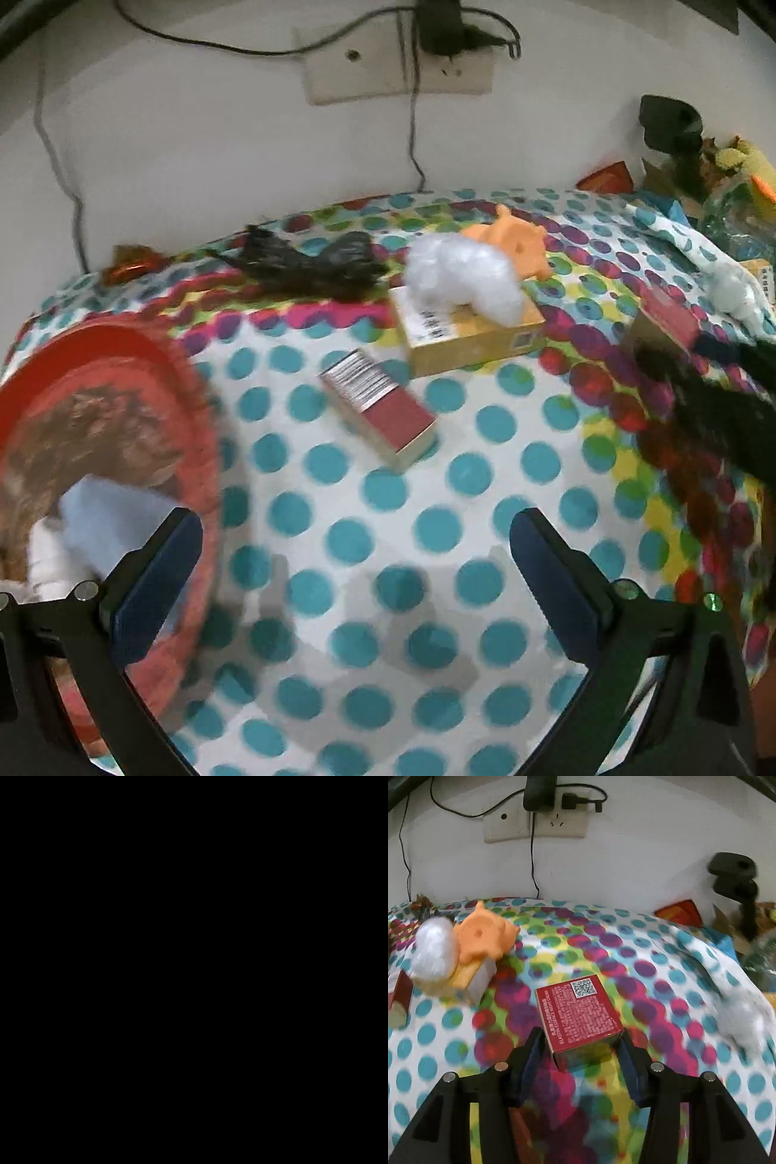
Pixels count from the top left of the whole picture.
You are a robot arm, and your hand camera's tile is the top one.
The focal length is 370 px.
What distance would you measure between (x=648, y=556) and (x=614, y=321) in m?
0.17

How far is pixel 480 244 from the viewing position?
7.10 inches

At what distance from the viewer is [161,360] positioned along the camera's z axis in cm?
21.9

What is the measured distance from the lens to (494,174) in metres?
0.34

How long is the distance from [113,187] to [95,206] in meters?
0.03

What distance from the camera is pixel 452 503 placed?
17.7 centimetres

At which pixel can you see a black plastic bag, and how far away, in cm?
[308, 265], 24.1 cm

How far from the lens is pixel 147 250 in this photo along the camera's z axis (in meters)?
0.31

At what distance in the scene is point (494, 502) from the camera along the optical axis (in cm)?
17.6

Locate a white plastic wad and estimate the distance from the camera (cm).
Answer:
[461, 277], 17.7 cm

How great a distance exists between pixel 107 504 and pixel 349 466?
13.3 centimetres

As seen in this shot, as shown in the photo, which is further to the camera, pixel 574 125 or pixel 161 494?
pixel 574 125

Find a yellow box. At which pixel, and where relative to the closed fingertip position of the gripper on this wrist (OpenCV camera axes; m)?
(467, 336), offset (0.056, -0.069, 0.071)

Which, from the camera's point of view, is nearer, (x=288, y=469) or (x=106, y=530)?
(x=106, y=530)

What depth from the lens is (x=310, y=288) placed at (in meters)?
0.26

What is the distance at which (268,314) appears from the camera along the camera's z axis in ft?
0.85

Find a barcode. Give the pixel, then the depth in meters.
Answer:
(360, 380), 0.187 meters

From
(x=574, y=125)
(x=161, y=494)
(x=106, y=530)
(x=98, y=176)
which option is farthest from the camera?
(x=574, y=125)

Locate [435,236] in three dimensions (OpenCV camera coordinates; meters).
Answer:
(0.027, -0.084, 0.192)

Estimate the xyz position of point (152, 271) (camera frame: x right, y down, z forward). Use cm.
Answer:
(-24.2, -12.5, 31.2)

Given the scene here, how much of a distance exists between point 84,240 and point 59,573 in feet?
1.11

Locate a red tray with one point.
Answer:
(77, 453)

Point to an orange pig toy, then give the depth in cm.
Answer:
[514,242], 20.4 cm
